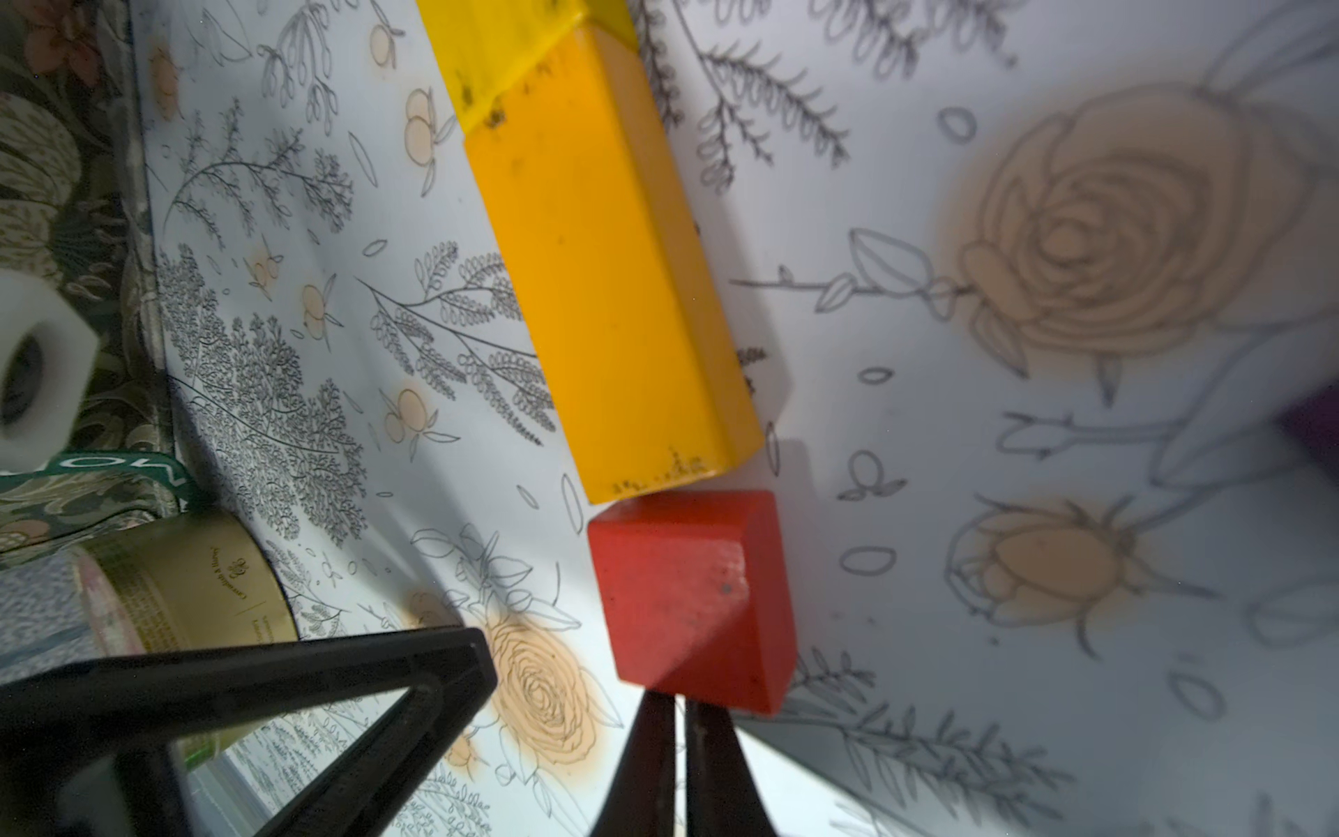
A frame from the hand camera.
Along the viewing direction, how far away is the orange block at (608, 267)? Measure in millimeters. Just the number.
71
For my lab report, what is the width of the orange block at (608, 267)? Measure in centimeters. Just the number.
3.1
